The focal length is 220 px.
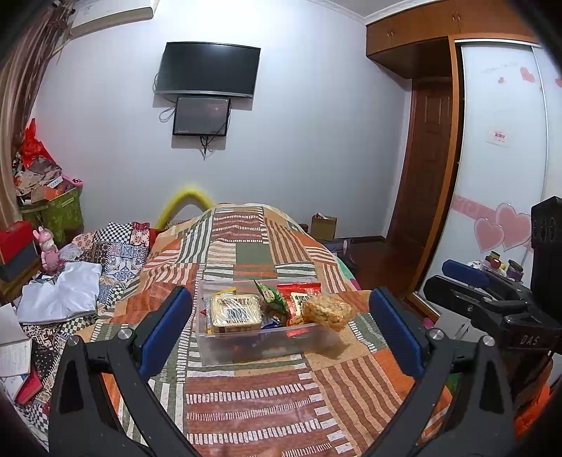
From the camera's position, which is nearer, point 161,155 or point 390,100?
point 161,155

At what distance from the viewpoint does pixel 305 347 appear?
34.3cm

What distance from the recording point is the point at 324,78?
1.559 meters

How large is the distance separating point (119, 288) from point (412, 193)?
8.275 feet

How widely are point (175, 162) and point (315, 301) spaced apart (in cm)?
152.6

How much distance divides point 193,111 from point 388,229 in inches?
94.05

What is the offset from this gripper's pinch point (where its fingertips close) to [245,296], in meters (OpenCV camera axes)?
(-0.056, 0.072, 0.188)

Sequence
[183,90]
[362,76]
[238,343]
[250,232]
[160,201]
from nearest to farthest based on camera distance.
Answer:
[238,343] < [250,232] < [183,90] < [160,201] < [362,76]

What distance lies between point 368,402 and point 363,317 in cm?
23.2

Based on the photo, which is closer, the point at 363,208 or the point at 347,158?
the point at 347,158

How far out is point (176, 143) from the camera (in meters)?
1.392

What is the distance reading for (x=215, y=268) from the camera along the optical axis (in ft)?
1.864

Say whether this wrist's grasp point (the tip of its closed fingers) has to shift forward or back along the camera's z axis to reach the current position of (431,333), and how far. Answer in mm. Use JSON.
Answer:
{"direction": "back", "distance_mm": 66}

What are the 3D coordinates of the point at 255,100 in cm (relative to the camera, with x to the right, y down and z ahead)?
(-20.5, -98.8, 146.7)

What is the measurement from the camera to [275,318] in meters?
0.345

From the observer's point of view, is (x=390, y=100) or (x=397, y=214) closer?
(x=390, y=100)

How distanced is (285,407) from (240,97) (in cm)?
175.4

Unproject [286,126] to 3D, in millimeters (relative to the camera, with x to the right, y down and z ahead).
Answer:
(40, -821, 1638)

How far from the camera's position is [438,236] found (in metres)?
1.188

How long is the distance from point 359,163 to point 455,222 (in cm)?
117.9

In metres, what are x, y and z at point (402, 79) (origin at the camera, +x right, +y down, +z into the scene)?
(1.418, -1.738, 1.800)

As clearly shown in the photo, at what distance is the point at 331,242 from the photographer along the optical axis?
5.761ft

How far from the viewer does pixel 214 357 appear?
290 mm

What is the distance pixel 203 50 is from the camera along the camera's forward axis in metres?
1.108

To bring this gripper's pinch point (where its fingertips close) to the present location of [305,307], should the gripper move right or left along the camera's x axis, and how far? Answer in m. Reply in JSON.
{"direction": "right", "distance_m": 0.040}

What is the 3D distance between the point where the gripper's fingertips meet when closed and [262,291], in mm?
214

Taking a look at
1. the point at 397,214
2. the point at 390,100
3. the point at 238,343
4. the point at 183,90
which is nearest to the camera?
the point at 238,343
